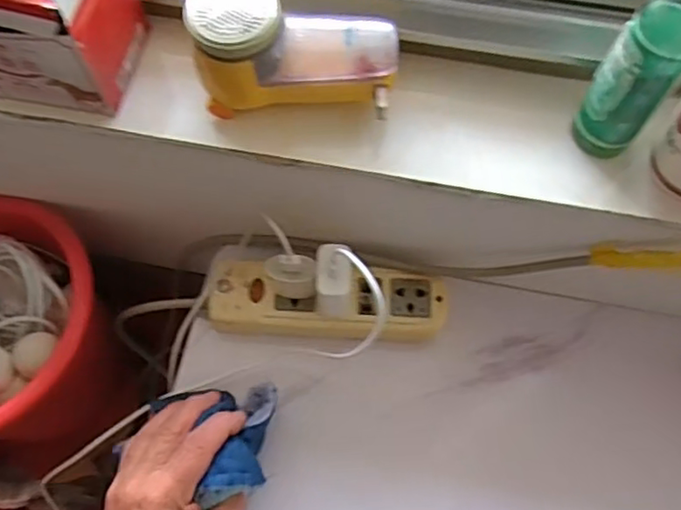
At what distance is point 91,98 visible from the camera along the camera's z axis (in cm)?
40.2

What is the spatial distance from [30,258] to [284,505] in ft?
0.959

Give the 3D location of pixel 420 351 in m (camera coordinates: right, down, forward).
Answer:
(0.066, 0.081, 0.520)

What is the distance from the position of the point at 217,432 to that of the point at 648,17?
1.172 ft

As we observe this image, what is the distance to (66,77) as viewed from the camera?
381 millimetres

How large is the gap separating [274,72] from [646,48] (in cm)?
21.1

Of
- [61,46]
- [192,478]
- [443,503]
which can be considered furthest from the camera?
[443,503]

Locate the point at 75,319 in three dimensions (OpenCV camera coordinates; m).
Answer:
(-0.214, 0.052, 0.496)

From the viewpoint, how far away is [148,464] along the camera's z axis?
40.6 cm

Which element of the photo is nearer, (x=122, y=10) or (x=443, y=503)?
(x=122, y=10)

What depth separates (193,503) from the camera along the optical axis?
0.403 meters

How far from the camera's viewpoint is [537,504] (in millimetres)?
463

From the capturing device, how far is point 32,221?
536mm

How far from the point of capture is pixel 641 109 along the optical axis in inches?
14.34

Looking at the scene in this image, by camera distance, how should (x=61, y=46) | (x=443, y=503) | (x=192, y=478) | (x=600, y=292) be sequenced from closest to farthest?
1. (x=61, y=46)
2. (x=192, y=478)
3. (x=443, y=503)
4. (x=600, y=292)

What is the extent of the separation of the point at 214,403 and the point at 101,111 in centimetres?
21.9

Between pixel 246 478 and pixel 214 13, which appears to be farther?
pixel 246 478

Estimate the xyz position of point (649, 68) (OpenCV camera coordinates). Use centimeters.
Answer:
(16.5, -9.9, 33.6)

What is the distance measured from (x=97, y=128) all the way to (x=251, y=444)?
24.3cm

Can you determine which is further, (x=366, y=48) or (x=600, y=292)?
(x=600, y=292)

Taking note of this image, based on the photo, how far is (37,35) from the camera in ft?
1.126

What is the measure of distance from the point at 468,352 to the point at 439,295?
0.063 m

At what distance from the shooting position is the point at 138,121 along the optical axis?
420mm
